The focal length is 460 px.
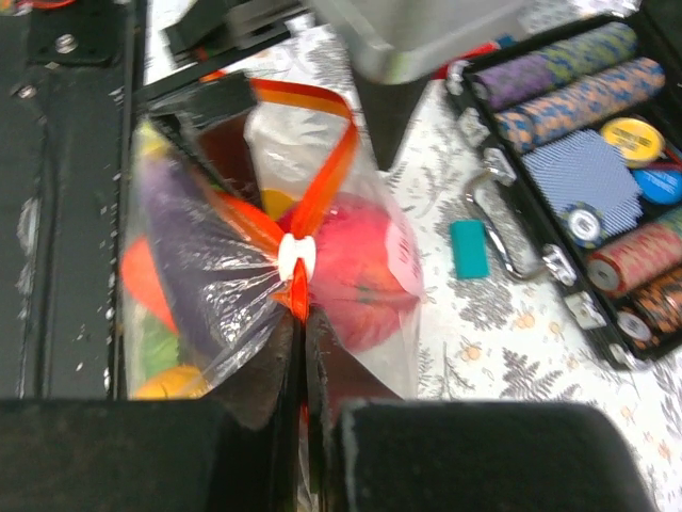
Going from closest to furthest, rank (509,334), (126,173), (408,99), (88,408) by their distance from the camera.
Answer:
(88,408) < (408,99) < (126,173) < (509,334)

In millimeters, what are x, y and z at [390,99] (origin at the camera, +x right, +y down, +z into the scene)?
(22, -71, 212)

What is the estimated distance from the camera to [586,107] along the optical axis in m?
0.43

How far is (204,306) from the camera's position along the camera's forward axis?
0.17 meters

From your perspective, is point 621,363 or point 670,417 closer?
point 621,363

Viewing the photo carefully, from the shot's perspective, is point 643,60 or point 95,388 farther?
point 643,60

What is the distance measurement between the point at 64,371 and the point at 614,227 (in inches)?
18.27

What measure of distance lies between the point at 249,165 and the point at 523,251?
0.32 m

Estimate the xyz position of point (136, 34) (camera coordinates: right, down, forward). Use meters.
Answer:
(-0.187, -0.203, 0.409)

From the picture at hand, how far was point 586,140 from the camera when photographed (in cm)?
43.9

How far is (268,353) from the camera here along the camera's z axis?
0.10m

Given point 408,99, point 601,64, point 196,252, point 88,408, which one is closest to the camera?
point 88,408

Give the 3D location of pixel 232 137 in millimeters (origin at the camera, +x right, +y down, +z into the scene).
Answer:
(-37, -40, 154)

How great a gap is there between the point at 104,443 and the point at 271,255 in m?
0.13

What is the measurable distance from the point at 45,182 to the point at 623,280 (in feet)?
1.55

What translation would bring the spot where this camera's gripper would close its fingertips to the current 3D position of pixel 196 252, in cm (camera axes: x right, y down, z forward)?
(-4.5, -2.1, 2.8)

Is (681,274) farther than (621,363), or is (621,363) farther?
(681,274)

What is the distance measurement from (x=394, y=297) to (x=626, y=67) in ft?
1.30

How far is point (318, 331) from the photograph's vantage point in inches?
4.63

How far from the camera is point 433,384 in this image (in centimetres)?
37.4

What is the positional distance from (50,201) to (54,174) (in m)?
0.02

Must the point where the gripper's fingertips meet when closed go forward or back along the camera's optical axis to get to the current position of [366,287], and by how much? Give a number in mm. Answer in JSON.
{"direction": "forward", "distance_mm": 44}

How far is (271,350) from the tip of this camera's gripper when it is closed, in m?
0.05

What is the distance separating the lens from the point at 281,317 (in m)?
0.13

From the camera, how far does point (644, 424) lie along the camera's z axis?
0.40 m

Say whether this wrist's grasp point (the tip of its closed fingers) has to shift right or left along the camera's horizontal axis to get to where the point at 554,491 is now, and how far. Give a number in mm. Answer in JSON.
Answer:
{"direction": "right", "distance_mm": 26}

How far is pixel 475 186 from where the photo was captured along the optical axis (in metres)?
0.42
